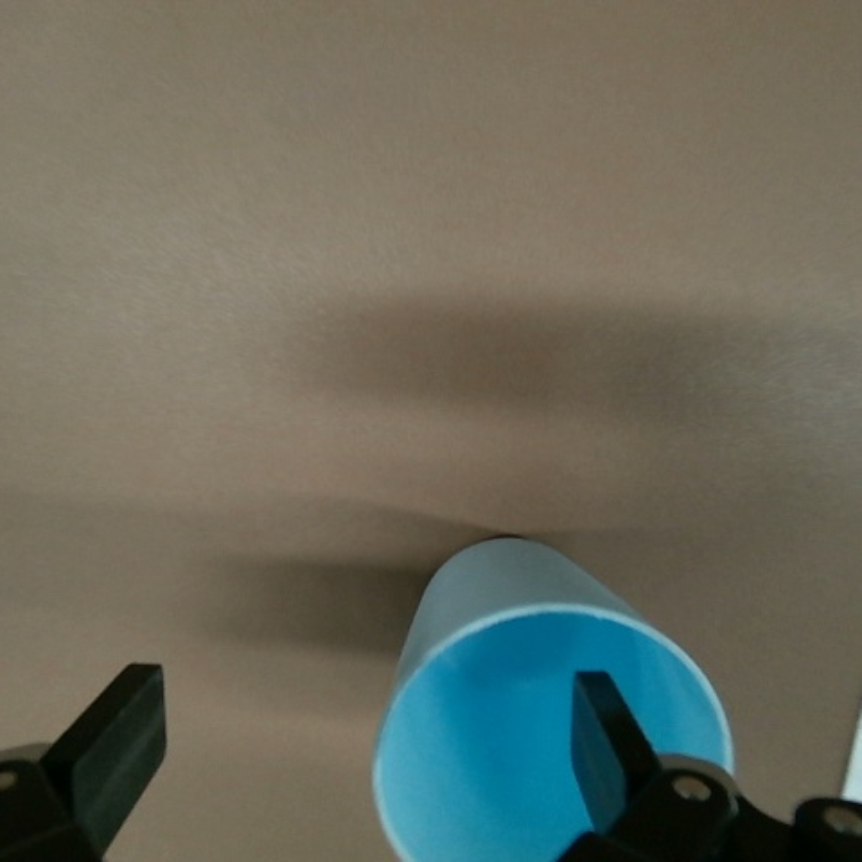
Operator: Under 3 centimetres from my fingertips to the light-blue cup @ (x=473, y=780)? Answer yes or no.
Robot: no
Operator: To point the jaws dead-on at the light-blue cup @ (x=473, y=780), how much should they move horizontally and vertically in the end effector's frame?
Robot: right 2.7 centimetres, then down 3.4 centimetres
